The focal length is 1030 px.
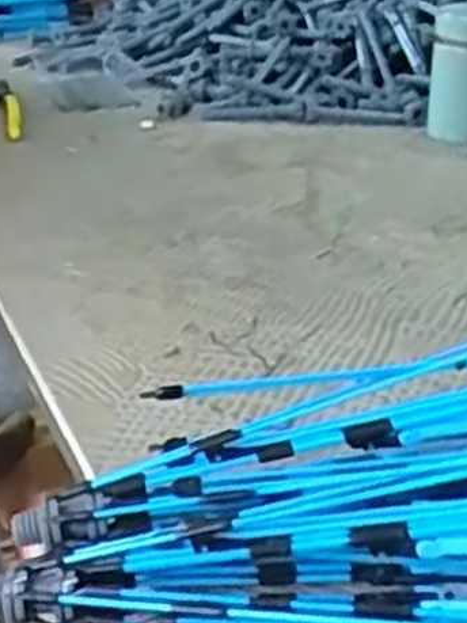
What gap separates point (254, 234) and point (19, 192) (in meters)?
0.197

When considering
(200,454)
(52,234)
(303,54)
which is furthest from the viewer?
(303,54)

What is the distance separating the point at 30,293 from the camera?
63.8cm

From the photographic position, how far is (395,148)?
912 mm

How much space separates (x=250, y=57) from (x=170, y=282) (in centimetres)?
42.3

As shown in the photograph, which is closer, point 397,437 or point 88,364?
point 397,437

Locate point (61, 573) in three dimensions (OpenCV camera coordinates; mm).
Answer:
(-62, 95, 384)

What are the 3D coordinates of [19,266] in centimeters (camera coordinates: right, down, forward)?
(-13.7, -2.9, 66.7)

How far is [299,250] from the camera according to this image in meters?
0.707

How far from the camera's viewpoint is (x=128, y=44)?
112.5 cm

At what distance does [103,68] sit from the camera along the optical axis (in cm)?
110.2

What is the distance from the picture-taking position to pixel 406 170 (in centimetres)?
86.4

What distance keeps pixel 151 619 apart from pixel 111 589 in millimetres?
19

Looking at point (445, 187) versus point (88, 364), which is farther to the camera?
point (445, 187)

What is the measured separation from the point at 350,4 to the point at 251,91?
0.498 feet

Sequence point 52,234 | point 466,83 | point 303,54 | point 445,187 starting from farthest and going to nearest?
1. point 303,54
2. point 466,83
3. point 445,187
4. point 52,234

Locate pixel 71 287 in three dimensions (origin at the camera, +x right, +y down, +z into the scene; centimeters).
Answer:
(-10.3, -1.6, 65.7)

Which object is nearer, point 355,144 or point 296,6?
point 355,144

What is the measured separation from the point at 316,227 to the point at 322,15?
0.381m

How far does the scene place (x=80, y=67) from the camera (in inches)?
44.23

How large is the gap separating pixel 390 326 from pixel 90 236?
227 mm

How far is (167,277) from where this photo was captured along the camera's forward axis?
673 millimetres

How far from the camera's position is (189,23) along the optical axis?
107.5 cm
